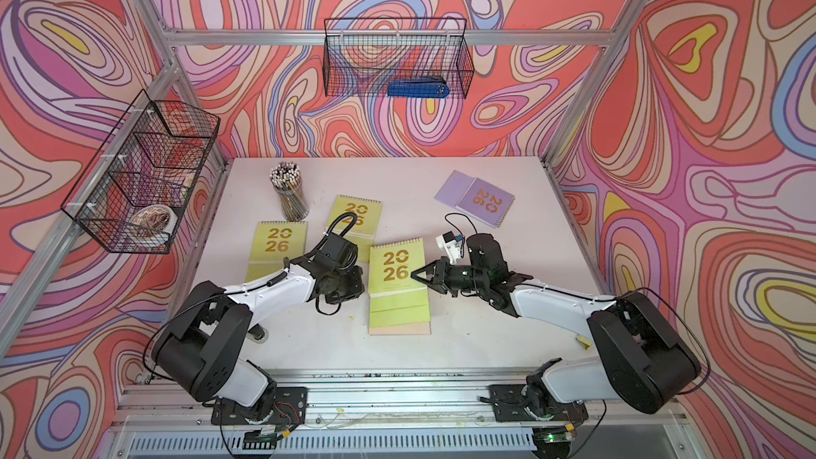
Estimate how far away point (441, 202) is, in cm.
111.5
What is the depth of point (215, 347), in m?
0.437
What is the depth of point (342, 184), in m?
1.226
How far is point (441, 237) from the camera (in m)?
0.851
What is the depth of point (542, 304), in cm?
57.9
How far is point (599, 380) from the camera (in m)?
0.512
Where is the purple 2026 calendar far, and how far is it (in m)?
(476, 197), 1.102 m
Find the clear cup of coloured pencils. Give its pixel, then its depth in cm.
(286, 177), 92.7 cm
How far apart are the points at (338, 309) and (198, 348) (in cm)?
35.6
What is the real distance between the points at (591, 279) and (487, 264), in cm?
45.2
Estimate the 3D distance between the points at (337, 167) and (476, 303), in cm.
65.8
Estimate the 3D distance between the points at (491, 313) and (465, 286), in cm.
20.3
